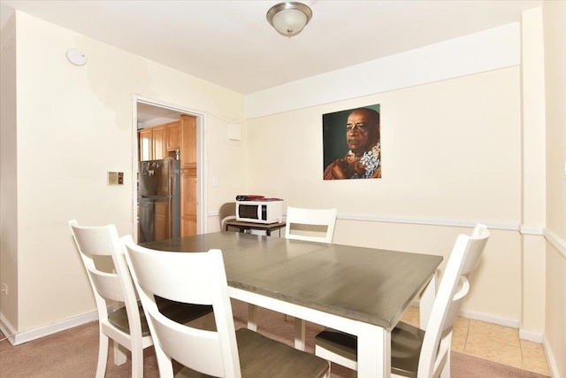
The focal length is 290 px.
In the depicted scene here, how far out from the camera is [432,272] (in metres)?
1.24

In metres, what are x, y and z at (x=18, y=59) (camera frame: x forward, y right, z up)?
(2.14, -1.95, 0.95)

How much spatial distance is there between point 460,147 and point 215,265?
8.42 ft

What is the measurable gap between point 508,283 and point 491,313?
298 millimetres

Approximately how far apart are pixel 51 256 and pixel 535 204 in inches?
147

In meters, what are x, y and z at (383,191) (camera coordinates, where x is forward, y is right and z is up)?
(2.95, 1.02, -0.03)

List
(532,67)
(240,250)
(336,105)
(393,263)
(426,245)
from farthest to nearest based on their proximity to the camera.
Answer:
(336,105), (426,245), (532,67), (240,250), (393,263)

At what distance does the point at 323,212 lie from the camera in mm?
2199

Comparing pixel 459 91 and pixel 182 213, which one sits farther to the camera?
pixel 182 213

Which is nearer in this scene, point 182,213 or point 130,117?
point 130,117

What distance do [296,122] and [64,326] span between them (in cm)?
298

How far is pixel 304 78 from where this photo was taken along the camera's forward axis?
3465 mm

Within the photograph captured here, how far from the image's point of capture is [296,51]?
9.18ft

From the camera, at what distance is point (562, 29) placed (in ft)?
5.48

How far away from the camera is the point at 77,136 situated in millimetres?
2439

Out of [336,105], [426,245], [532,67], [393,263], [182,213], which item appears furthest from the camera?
[182,213]

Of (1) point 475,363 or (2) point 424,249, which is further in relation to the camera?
(2) point 424,249

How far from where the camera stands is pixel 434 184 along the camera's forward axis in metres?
2.67

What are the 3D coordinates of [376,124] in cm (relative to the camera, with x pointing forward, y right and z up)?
(298, 96, 66)

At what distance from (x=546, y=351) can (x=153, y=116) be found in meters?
5.41

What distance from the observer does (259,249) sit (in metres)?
1.68

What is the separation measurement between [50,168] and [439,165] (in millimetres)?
3273

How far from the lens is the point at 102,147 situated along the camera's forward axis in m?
2.60
